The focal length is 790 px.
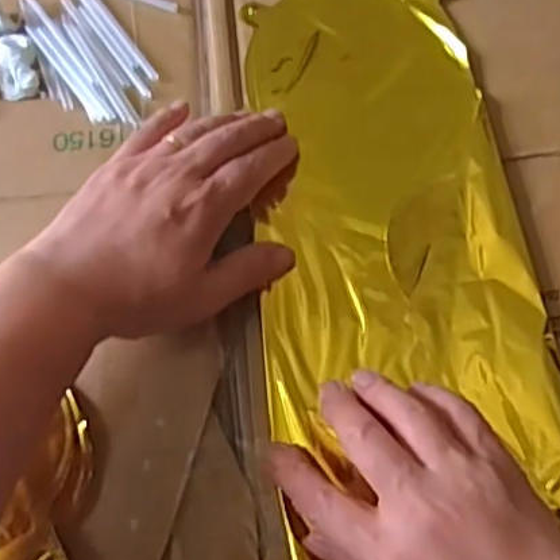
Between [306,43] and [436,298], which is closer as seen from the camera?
[436,298]

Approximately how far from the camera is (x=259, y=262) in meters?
0.392

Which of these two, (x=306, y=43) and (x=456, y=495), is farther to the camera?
(x=306, y=43)

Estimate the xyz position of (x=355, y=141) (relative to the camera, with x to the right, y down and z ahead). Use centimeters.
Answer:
(4.2, -7.7, 43.4)

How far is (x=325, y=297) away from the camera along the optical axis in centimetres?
40.3

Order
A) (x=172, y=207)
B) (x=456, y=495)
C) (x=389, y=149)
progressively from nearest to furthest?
(x=456, y=495), (x=172, y=207), (x=389, y=149)

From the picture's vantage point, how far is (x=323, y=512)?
338 mm

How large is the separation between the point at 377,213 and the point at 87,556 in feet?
0.709

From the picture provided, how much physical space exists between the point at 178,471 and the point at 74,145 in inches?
7.51

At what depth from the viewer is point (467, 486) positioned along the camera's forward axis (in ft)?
1.049

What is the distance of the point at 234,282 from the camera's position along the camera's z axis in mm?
384

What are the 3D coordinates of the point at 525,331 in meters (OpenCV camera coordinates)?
(0.120, 0.025, 0.388)

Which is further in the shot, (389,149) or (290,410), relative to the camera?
(389,149)

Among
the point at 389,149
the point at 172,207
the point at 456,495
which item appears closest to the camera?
the point at 456,495

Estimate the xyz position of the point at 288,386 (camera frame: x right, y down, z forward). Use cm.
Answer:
(0.4, 5.1, 38.8)

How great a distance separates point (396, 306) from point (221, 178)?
0.109 meters

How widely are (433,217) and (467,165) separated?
0.115 feet

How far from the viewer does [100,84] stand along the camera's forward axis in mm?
449

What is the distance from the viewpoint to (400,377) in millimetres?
388

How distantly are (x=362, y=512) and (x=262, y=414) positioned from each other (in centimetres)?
7.4

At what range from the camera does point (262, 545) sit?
0.369 m

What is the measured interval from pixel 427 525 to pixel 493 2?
310 mm

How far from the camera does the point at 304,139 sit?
1.438 feet
